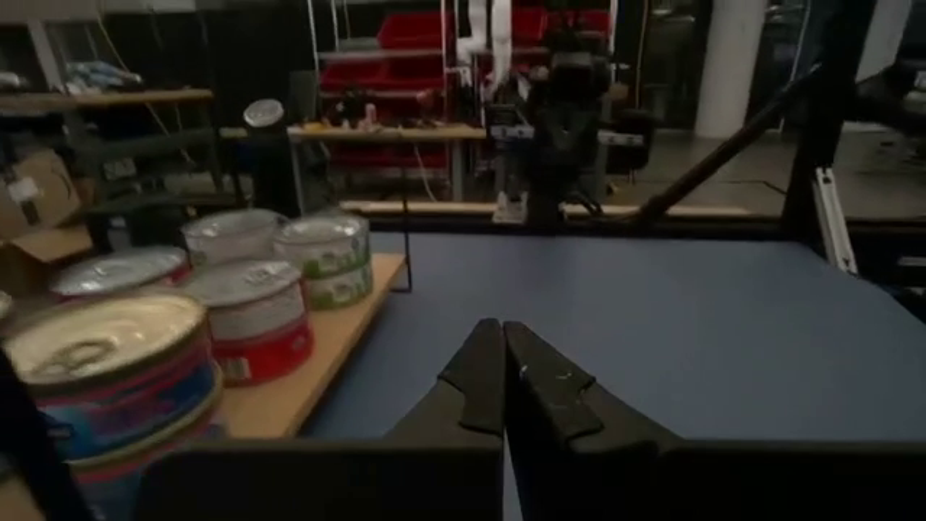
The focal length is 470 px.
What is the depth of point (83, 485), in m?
0.203
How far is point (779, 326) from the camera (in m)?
0.458
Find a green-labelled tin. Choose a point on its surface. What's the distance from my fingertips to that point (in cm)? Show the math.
Where the fingertips would meet: pixel (509, 347), depth ≈ 11.0 cm
Green-labelled tin: pixel (323, 240), depth ≈ 39.7 cm
Ahead = object depth - fingertip depth = 39.7 - 11.0 = 28.7 cm
Right of the fingertips ≈ -13.1 cm
Down from the fingertips ≈ -4.0 cm
Total distance = sqrt(ahead^2 + right^2 + down^2) = sqrt(28.7^2 + (-13.1)^2 + (-4.0)^2) = 31.8 cm
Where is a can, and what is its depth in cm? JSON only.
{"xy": [107, 355], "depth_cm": 20.4}
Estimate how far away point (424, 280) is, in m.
0.580
